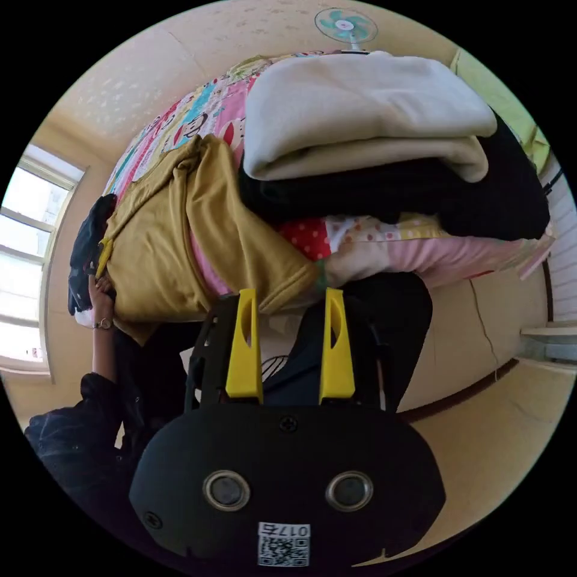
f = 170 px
the spot at column 419, row 308/the spot at column 146, row 286 farther from lens ... spot at column 146, row 286
the spot at column 174, row 234 observed depth (mm) ... 269
the spot at column 351, row 155 z distance from camera (mm) ... 97
